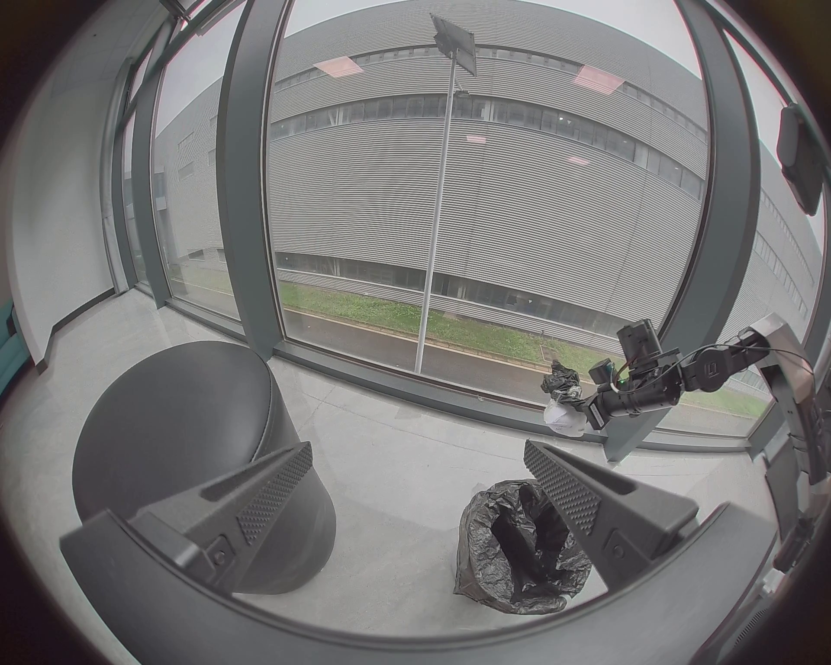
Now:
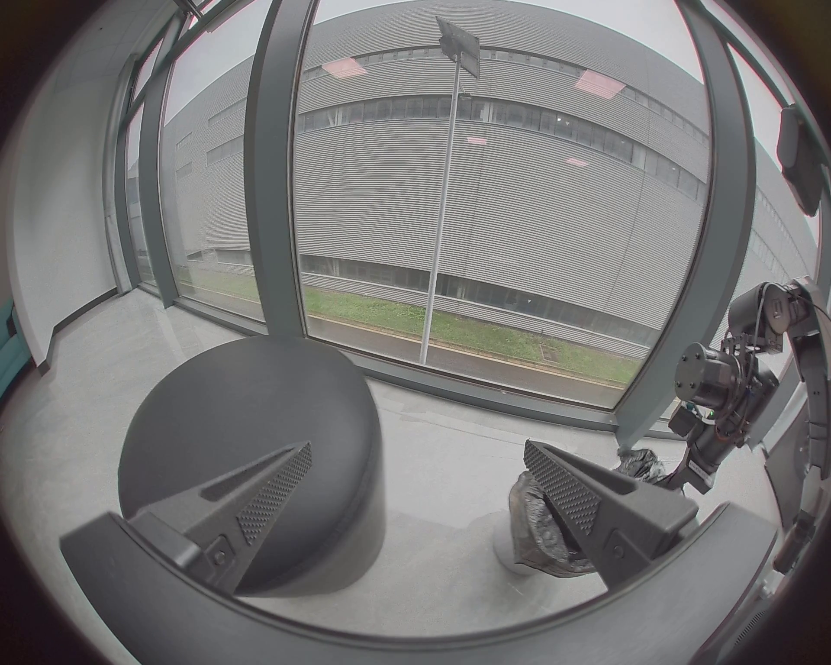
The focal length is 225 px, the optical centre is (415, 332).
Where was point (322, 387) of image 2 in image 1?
[228, 389]
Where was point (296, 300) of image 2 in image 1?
[273, 301]
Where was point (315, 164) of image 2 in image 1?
[285, 164]
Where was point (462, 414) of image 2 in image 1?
[434, 421]
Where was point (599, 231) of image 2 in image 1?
[582, 220]
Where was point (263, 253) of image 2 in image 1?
[235, 255]
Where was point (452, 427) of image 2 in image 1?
[422, 434]
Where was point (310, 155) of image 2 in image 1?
[281, 156]
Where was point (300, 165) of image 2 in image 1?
[272, 166]
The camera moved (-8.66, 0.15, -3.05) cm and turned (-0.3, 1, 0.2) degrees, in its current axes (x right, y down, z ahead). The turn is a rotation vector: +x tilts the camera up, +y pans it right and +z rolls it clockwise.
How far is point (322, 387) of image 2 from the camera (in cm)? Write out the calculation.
In image 1: (228, 389)
Lens distortion: too large to triangulate
Depth ≈ 19.0 cm
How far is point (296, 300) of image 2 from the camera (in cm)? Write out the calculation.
In image 1: (273, 301)
Lens distortion: too large to triangulate
Depth ≈ 67.4 cm
